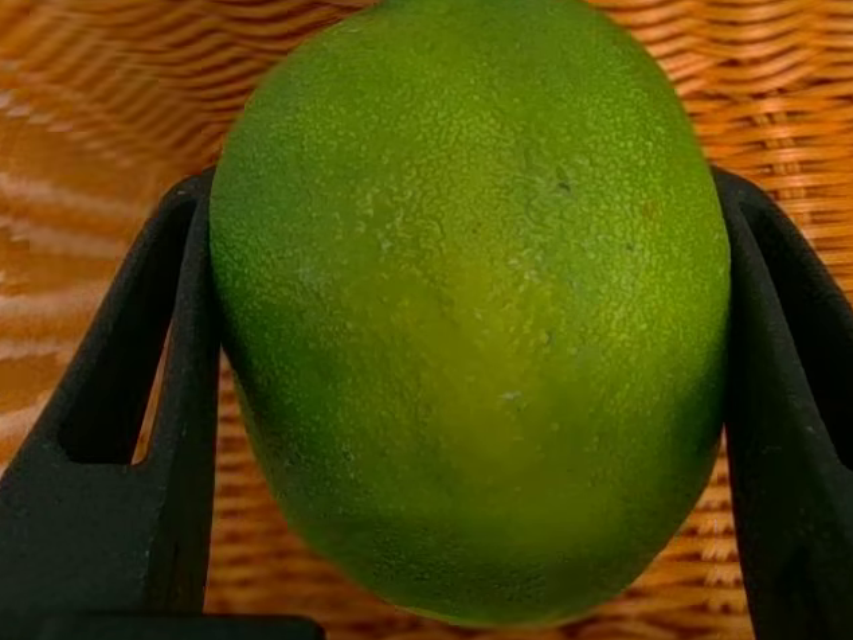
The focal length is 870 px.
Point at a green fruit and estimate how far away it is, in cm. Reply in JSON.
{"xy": [472, 260], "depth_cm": 8.5}
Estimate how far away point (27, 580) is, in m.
0.071
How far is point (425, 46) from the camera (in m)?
0.095
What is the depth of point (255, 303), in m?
0.098
